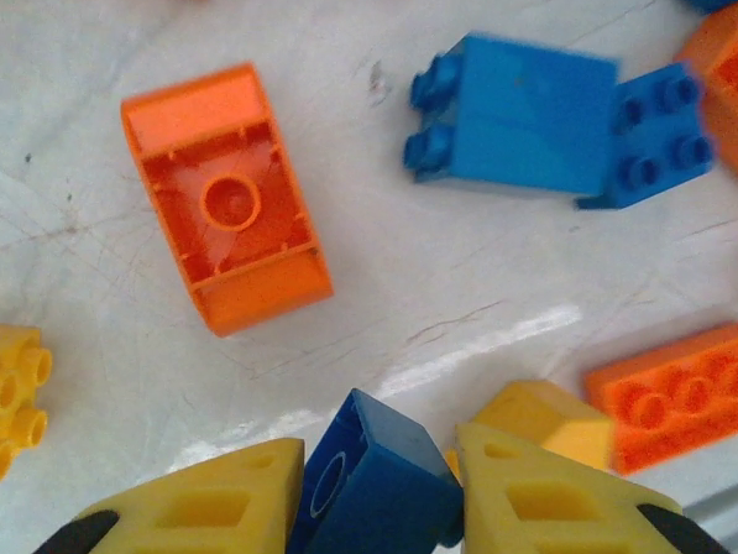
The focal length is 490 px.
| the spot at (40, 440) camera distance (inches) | 5 |
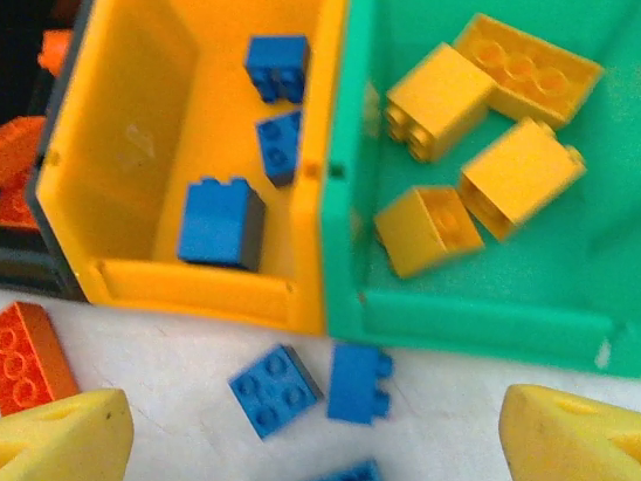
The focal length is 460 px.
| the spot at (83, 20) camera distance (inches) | 8 |
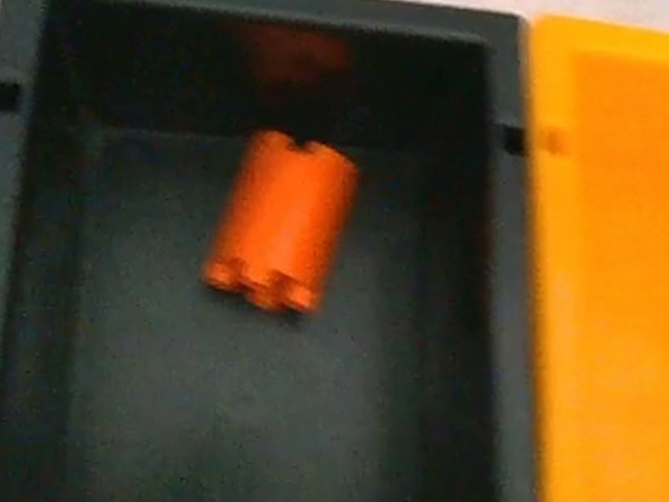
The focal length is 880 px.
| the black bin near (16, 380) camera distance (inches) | 8 |
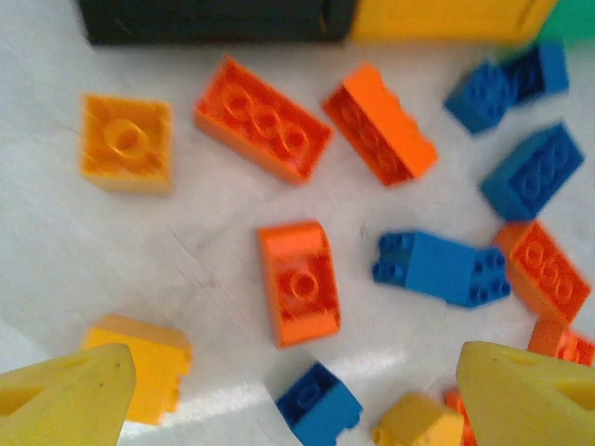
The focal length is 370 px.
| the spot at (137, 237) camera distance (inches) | 7 |
